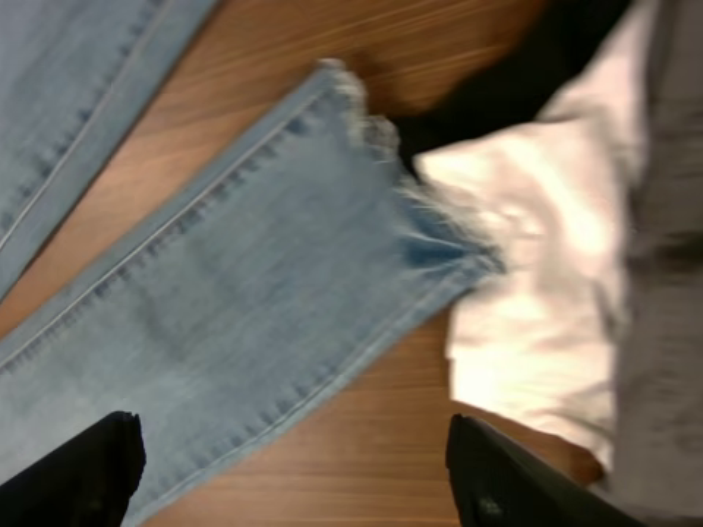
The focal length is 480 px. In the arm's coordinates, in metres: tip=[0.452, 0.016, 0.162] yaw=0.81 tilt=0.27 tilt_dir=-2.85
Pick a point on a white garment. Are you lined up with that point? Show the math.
White garment: pixel (541, 177)
Going straight down, the gripper lands at: (371, 237)
Gap right in the picture: about 0.074 m
Gap up in the picture: about 0.037 m
Picture right, in the arm's axes = (cos(yaw), sin(yaw)) = (cos(0.81), sin(0.81)) = (0.689, 0.724)
Picture up, in the arm's axes = (-sin(yaw), cos(yaw)) = (-0.724, 0.689)
Move = gap right * picture right + gap up * picture up = 0.074 * (0.689, 0.724) + 0.037 * (-0.724, 0.689) = (0.024, 0.079) m
New position = tip + move = (0.452, 0.016) + (0.024, 0.079) = (0.476, 0.095) m
Distance to move = sqrt(0.024^2 + 0.079^2) = 0.083 m
Lined up (within 0.02 m)? 0.083 >= 0.02, so no
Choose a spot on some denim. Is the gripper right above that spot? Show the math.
Denim: pixel (3, 87)
Going straight down, the gripper lands at: (371, 237)
Gap right in the picture: about -0.224 m
Gap up in the picture: about 0.078 m
Picture right, in the arm's axes = (cos(yaw), sin(yaw)) = (cos(0.81), sin(0.81)) = (0.689, 0.724)
Picture up, in the arm's axes = (-sin(yaw), cos(yaw)) = (-0.724, 0.689)
Move = gap right * picture right + gap up * picture up = -0.224 * (0.689, 0.724) + 0.078 * (-0.724, 0.689) = (-0.211, -0.108) m
New position = tip + move = (0.452, 0.016) + (-0.211, -0.108) = (0.241, -0.092) m
Distance to move = sqrt((-0.211)^2 + (-0.108)^2) = 0.237 m
Lined up (within 0.02 m)? 0.237 >= 0.02, so no
